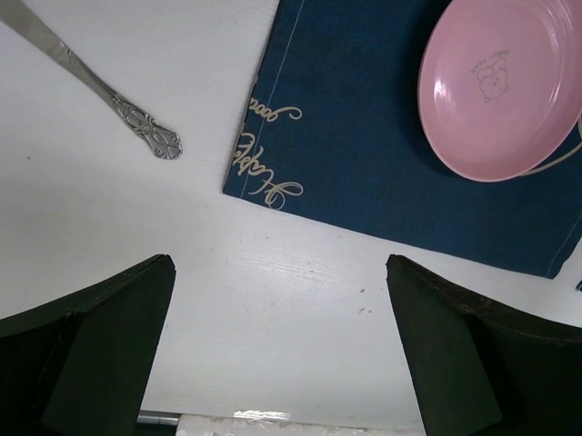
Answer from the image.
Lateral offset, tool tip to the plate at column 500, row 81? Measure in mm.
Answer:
right 217 millimetres
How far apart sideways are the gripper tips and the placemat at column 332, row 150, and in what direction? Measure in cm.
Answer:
right 4.4 centimetres
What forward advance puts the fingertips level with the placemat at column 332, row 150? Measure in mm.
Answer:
190 millimetres
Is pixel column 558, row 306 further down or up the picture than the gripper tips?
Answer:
down
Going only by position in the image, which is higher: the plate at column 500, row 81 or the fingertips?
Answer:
the plate at column 500, row 81
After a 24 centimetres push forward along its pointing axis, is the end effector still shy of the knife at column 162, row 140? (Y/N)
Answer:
N
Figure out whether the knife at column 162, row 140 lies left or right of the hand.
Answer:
left
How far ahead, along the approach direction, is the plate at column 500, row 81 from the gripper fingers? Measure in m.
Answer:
0.255 metres
